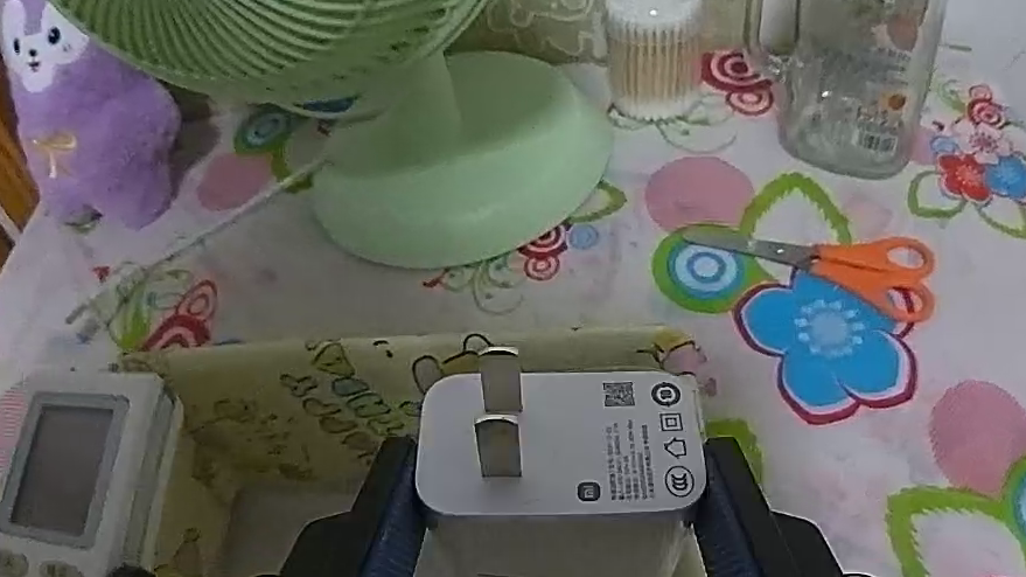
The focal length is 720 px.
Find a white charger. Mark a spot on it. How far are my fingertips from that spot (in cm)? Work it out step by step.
Where the fingertips would meet: at (566, 472), depth ~ 12.9 cm
White charger: at (562, 488), depth ~ 10.9 cm
Forward = object depth - fingertip depth = 10.9 - 12.9 = -2.0 cm
Right of the fingertips ~ -0.1 cm
Down from the fingertips ~ -0.3 cm
Total distance = sqrt(forward**2 + right**2 + down**2) = sqrt((-2.0)**2 + (-0.1)**2 + (-0.3)**2) = 2.0 cm
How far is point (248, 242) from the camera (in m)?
0.393
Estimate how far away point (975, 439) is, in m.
0.261
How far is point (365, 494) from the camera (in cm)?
10.0
